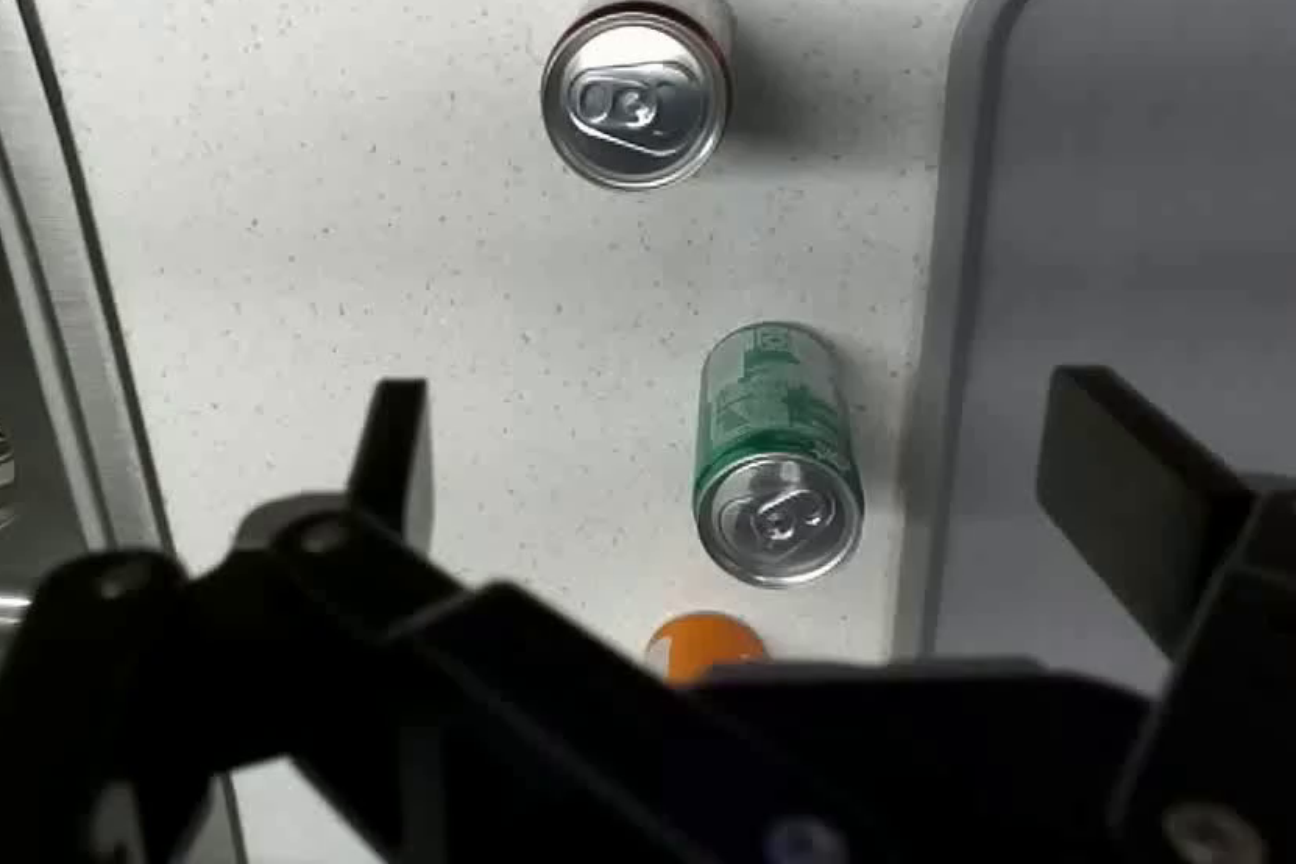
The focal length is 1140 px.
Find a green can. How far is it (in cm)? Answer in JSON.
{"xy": [780, 502], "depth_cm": 37.6}
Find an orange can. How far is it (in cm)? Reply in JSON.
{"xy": [690, 640], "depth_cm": 50.6}
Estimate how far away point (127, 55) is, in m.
0.464
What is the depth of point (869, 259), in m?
0.445
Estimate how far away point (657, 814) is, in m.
0.071
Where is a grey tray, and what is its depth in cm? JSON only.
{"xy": [1223, 211], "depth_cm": 41.3}
